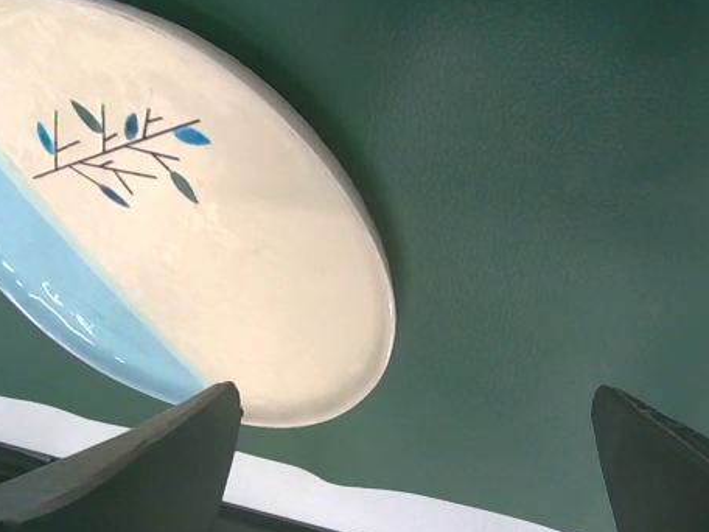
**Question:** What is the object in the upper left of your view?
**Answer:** An oval plate with a leafy branch design

**Question:** depth of the plate seen at (156,212)
(in mm)
**Answer:** about 231 millimetres

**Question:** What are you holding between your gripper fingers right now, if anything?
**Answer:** I'm not holding anything between my fingers.

**Question:** How much distance separates the camera from the spot seen at (591,150)? (in mm)
**Answer:** about 165 millimetres

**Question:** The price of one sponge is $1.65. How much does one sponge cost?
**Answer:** One sponge costs $1.65.

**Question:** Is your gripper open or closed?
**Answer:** My gripper is open.

